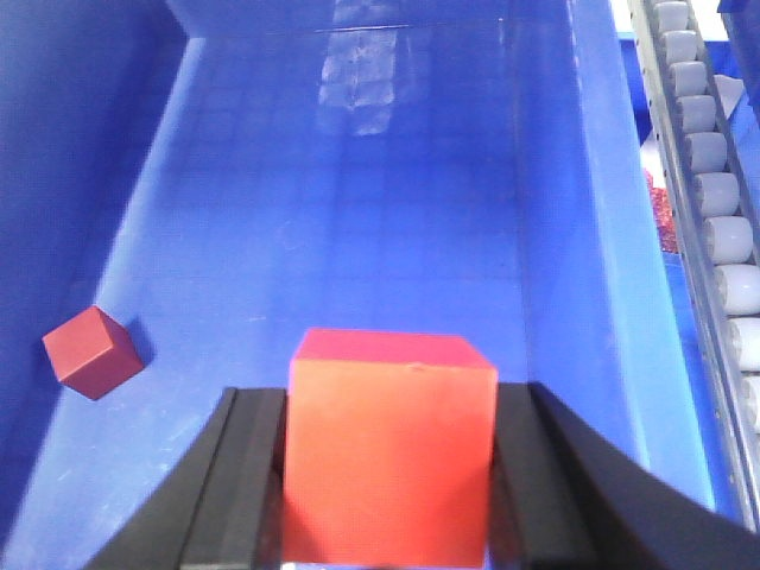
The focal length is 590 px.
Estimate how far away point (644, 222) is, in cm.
20.5
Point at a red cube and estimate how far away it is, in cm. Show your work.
Position in the image: (90, 349)
Endpoints: (57, 375), (126, 331)
Size in pixels = √((126 - 57)² + (375 - 331)²) = 82 px
Physical size ≈ 4.8 cm
Distance = focal length × physical size / size in pixels = 590 × 4.8 / 82 = 34.5 cm
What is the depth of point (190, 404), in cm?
35.8
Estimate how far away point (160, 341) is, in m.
0.383
